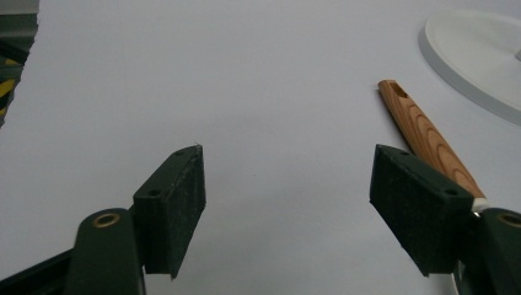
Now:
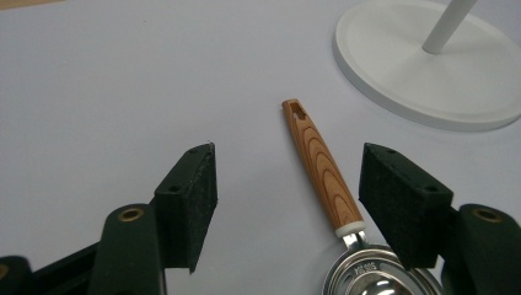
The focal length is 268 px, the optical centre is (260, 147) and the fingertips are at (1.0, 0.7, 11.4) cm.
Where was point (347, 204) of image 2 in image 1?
[468, 180]
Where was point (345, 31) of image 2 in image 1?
[434, 30]
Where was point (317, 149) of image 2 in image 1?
[426, 125]
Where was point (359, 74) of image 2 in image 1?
[454, 69]
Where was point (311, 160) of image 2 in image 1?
[421, 135]
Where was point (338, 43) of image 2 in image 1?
[429, 39]
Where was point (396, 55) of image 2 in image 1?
[488, 60]
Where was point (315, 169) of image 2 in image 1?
[426, 143]
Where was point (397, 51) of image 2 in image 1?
[489, 56]
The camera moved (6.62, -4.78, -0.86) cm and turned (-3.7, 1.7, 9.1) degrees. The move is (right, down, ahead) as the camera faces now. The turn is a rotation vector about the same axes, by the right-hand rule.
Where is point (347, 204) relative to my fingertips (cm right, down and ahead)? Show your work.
In image 1: (468, 180)
Lens distortion: small
Without the rotation = (468, 180) rotated by (3.7, -1.7, -9.1) degrees = (456, 130)
Shift in x = 456 - 347 = 109 px
Pixels from centre = 456 - 260 = 196 px
Depth = (focal length * move right - pixels from centre * move ahead) / shift = (268 * 6.62 - 196 * (-0.86)) / 109 = (1774.16 - (-168.56)) / 109 = 1942.72 / 109 = 17.8 cm
Right of the camera = (x - centre x) * depth / focal length = (347 - 260) * 17.8 / 268 = 5.8 cm
Down from the camera = (y - centre y) * depth / focal length = (204 - 147) * 17.8 / 268 = 3.8 cm
From the fingertips = (right, down, depth) - fingertips = (5.8, 3.8, 17.8) - (1.0, 0.7, 11.4) = (4.8, 3.1, 6.4) cm
Is that point where the fingertips would close? no
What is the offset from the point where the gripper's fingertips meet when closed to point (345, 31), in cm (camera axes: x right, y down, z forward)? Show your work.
In image 1: (434, 30)
Lens distortion: small
Without the rotation = (434, 30) rotated by (3.7, -1.7, -9.1) degrees = (406, -15)
Shift in x = 406 - 345 = 61 px
Pixels from centre = 406 - 260 = 146 px
Depth = (focal length * move right - pixels from centre * move ahead) / shift = (268 * 6.62 - 146 * (-0.86)) / 61 = (1774.16 - (-125.56)) / 61 = 1899.72 / 61 = 31.1 cm
Right of the camera ≈ 10.0 cm
Down from the camera ≈ -13.6 cm
From the fingertips = (right, down, depth) - fingertips = (10.0, -13.6, 31.1) - (1.0, 0.7, 11.4) = (9.0, -14.3, 19.7) cm
Is that point where the fingertips would close? no
